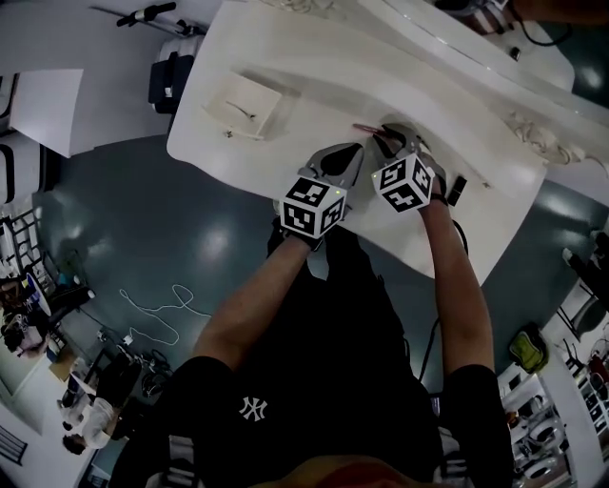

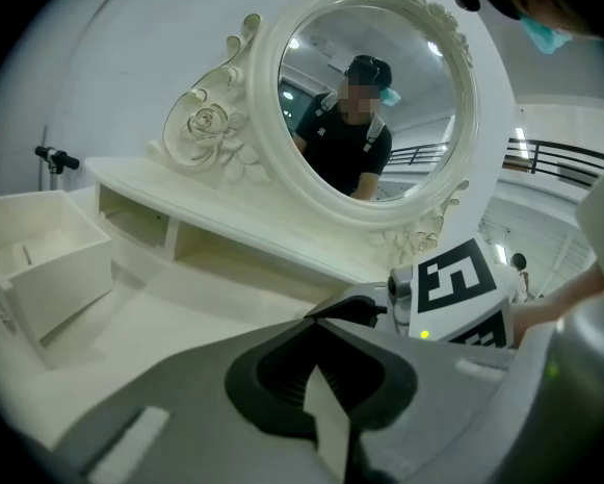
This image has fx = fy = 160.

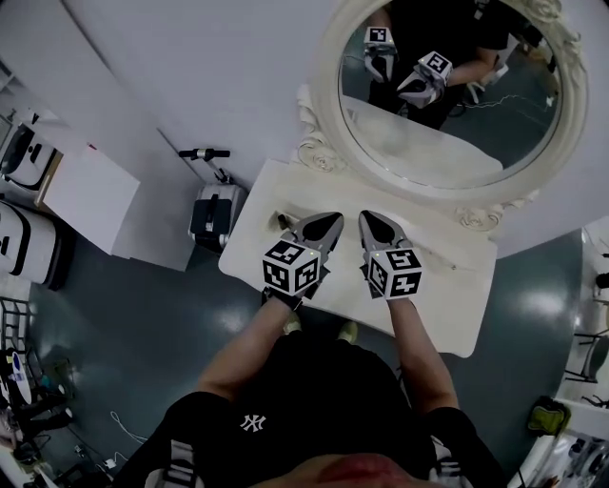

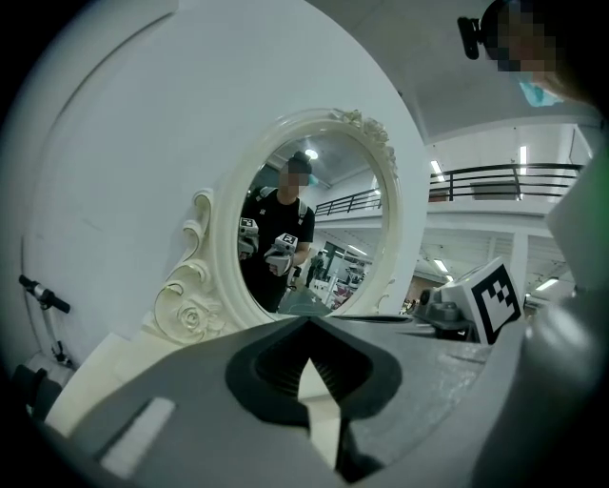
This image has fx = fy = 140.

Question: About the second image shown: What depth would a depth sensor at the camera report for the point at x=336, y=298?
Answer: About 0.187 m

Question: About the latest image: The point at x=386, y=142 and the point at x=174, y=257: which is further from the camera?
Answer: The point at x=386, y=142

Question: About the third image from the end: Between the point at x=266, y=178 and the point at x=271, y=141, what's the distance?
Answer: About 0.061 m

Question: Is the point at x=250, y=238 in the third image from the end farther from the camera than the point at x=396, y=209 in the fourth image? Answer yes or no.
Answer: No

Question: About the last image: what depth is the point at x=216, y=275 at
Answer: About 0.233 m

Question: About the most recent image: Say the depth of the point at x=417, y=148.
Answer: About 0.590 m

